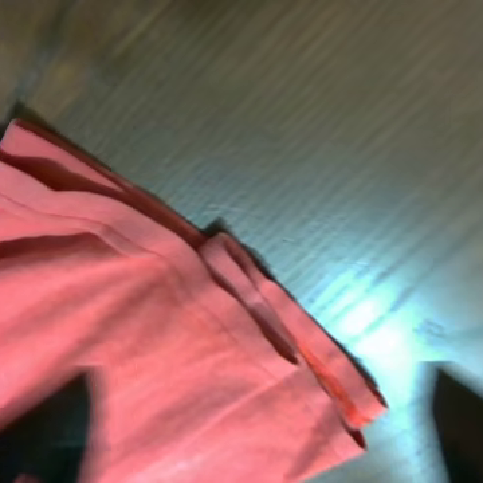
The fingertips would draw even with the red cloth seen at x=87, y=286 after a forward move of 0.092 metres.
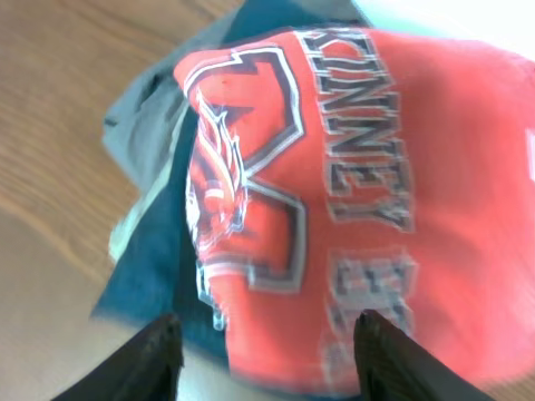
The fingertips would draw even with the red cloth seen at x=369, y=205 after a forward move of 0.114 metres.
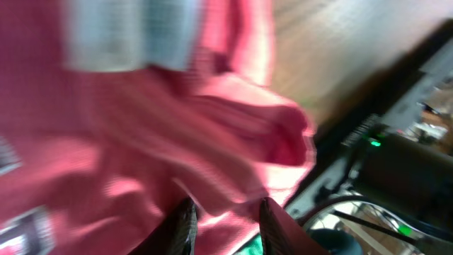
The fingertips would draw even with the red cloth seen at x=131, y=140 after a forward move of 0.012 metres.
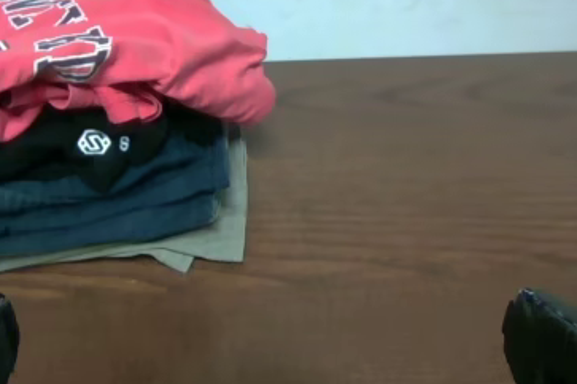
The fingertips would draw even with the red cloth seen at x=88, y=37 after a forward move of 0.231 metres.
